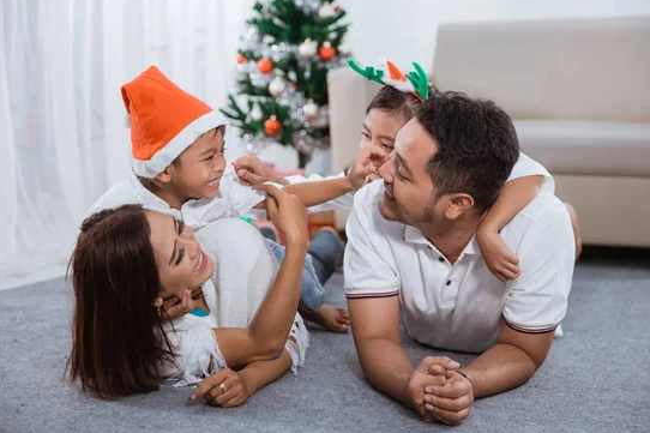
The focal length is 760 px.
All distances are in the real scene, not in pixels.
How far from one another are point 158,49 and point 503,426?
99.3 inches

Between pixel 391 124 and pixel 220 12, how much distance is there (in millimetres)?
2079

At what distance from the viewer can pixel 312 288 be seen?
1.90 meters

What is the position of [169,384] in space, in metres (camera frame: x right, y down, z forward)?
(-0.33, 0.35, 1.61)

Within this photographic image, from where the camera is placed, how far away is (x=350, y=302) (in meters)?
1.60

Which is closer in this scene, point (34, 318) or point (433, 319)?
point (433, 319)

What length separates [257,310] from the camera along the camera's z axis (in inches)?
64.2

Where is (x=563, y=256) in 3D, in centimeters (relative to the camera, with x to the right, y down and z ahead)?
(46, 8, 147)

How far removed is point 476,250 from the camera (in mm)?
1528

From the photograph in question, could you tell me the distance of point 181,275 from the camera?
59.9 inches

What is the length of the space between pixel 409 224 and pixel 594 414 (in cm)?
50

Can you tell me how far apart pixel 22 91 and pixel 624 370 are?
2229 mm

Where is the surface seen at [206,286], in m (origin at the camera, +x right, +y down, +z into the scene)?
(-0.26, 0.15, 1.66)

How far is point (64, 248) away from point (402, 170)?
188 centimetres

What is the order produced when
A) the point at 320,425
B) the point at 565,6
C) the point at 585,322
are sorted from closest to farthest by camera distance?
1. the point at 320,425
2. the point at 585,322
3. the point at 565,6

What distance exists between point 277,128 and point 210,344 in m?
2.04

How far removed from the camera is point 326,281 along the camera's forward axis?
244 cm

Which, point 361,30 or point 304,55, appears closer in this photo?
point 304,55

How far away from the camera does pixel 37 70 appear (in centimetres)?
284

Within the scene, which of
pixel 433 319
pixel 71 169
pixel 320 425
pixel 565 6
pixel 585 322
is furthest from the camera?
pixel 565 6

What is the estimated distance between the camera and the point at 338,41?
3.55 m

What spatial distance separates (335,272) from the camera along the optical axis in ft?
8.85

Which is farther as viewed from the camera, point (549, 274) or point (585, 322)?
point (585, 322)
